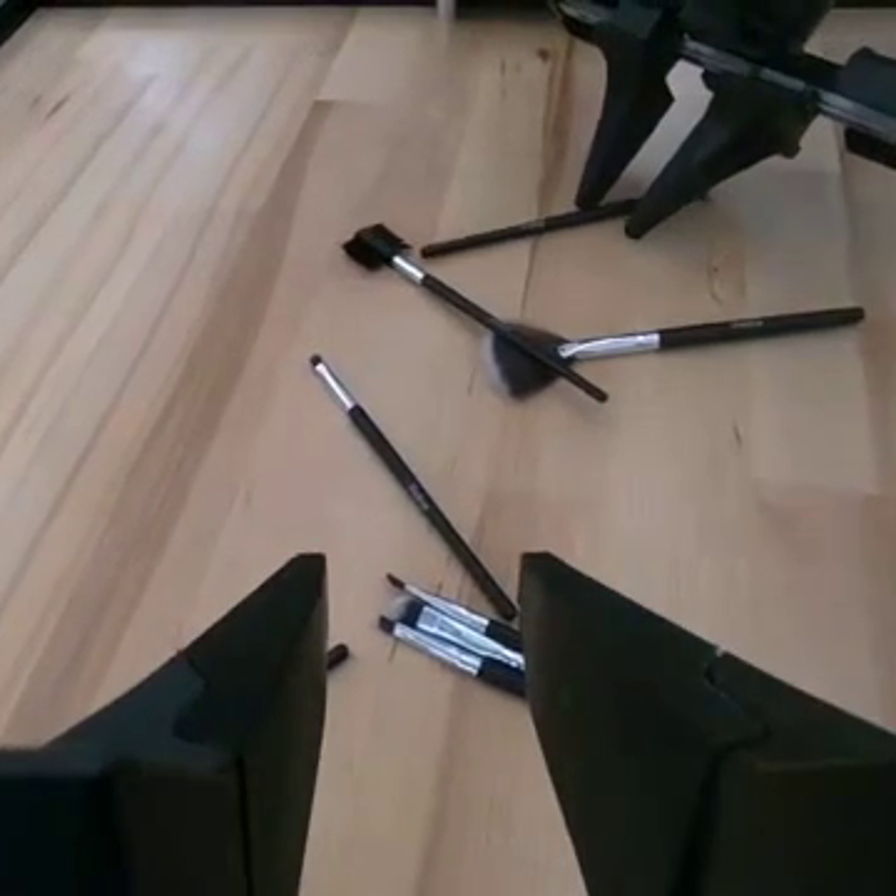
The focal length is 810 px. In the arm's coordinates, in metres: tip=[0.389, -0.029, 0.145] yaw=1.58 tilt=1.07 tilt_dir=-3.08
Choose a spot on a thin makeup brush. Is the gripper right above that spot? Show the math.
Thin makeup brush: at (504, 675)
Where the gripper would land: (438, 880)
Offset right in the picture ≈ 0.024 m
Offset up in the picture ≈ 0.055 m
Picture right, in the arm's axes = (cos(yaw), sin(yaw)) = (cos(1.58), sin(1.58)) = (-0.009, 1.000)
Picture up, in the arm's axes = (-sin(yaw), cos(yaw)) = (-1.000, -0.009)
Move = offset right * picture right + offset up * picture up = 0.024 * (-0.009, 1.000) + 0.055 * (-1.000, -0.009) = (-0.055, 0.024) m
Goal = tip + move = (0.389, -0.029) + (-0.055, 0.024) = (0.334, -0.005) m
Distance to move = sqrt((-0.055)^2 + 0.024^2) = 0.060 m
Lined up (within 0.02 m)? 0.060 >= 0.02, so no
